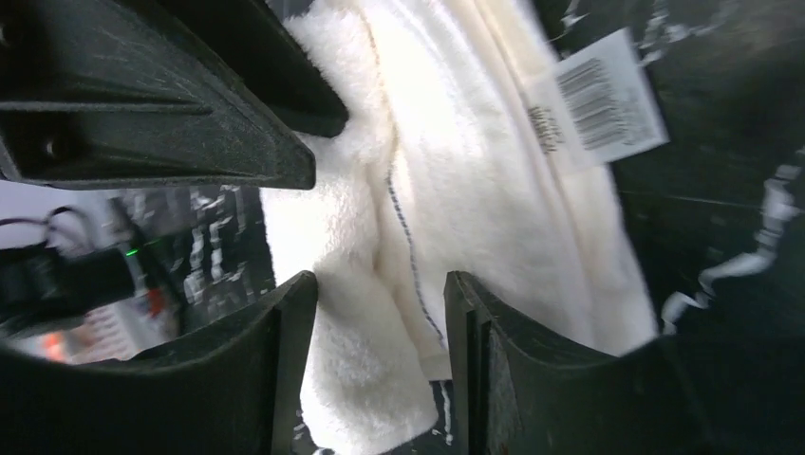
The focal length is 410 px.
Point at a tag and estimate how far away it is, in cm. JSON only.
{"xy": [593, 97], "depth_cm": 10.8}
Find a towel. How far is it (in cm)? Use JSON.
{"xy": [439, 198], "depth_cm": 14.4}
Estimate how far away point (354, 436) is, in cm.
15.0
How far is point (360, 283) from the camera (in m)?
0.15
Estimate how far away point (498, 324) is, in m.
0.09
